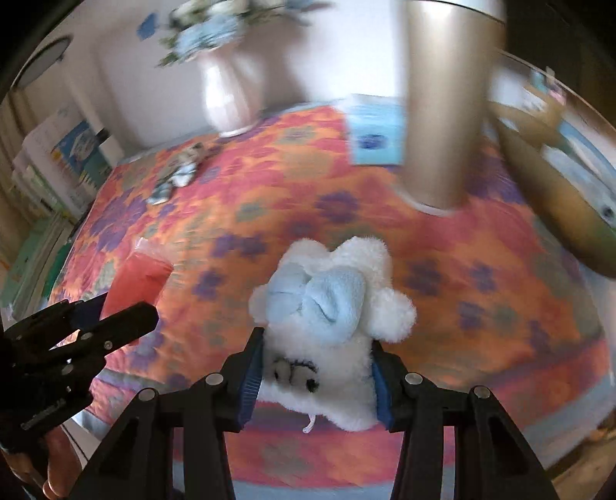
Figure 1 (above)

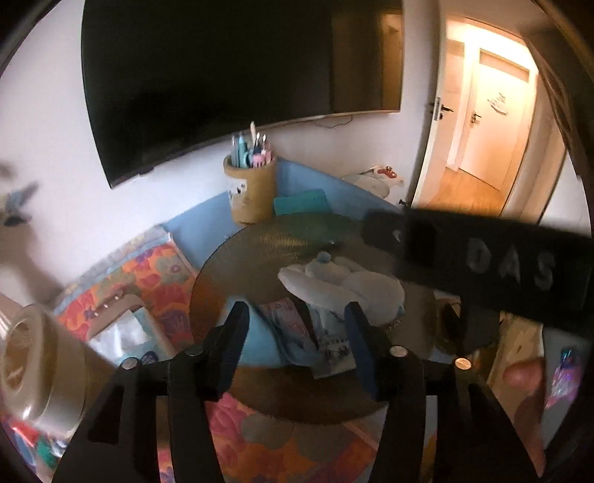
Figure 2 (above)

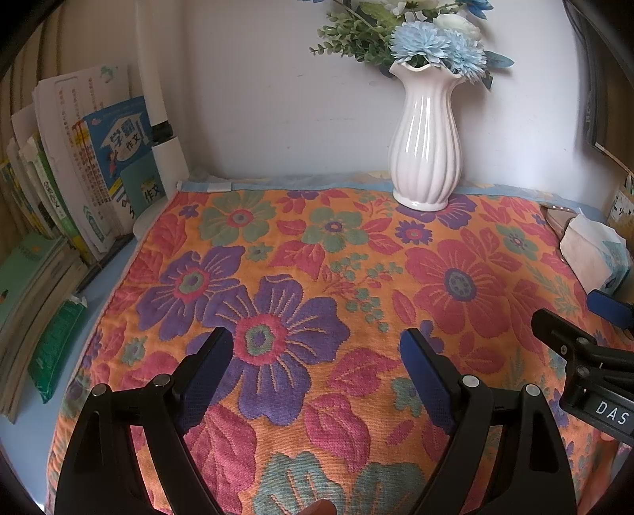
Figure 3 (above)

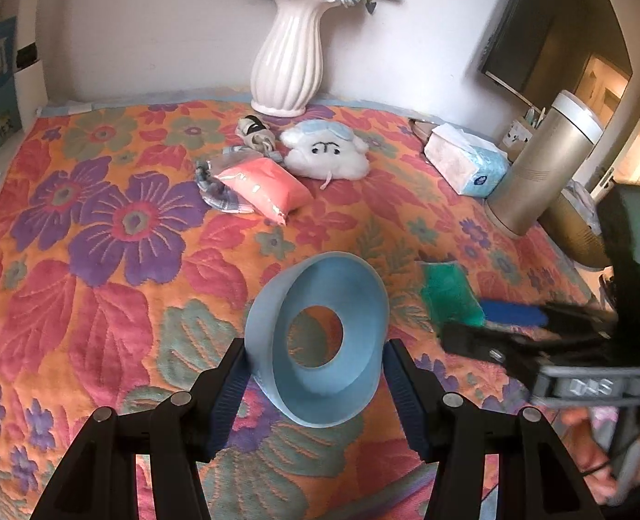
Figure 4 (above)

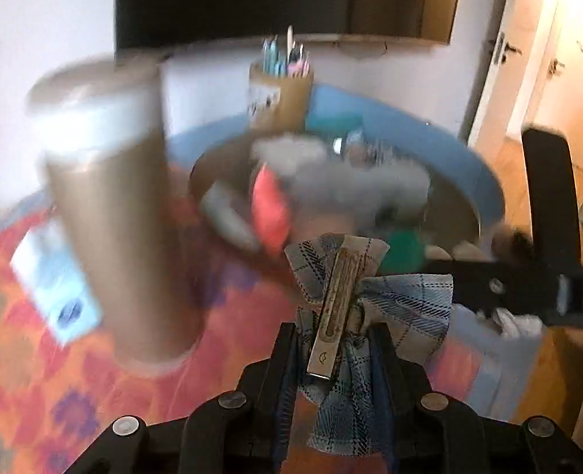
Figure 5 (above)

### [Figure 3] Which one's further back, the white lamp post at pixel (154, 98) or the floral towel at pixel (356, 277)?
white lamp post

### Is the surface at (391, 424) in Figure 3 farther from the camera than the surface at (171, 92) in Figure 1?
No

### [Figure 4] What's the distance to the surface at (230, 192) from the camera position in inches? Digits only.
7.7

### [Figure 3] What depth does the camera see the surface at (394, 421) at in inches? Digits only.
4.3

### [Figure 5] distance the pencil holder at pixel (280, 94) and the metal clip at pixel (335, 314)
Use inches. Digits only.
16.2

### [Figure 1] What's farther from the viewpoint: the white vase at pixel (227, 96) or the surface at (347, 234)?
white vase at pixel (227, 96)

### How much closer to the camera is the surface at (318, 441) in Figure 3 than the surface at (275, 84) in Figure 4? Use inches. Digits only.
6.9

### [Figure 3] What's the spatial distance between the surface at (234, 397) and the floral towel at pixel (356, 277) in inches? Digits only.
5.1

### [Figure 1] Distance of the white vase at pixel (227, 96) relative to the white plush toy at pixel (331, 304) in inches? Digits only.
14.3

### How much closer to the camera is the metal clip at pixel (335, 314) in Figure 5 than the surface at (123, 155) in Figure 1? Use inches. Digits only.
11.2

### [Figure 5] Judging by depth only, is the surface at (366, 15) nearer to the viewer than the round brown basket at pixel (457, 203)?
No

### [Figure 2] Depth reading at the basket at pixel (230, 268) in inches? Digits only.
11.1

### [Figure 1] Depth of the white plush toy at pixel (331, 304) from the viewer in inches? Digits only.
3.5

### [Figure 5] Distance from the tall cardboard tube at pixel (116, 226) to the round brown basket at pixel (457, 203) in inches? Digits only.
12.3

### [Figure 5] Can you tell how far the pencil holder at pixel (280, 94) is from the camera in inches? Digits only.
18.1

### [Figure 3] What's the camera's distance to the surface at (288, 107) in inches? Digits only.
12.1

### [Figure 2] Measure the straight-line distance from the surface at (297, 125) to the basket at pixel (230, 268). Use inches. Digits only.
18.5

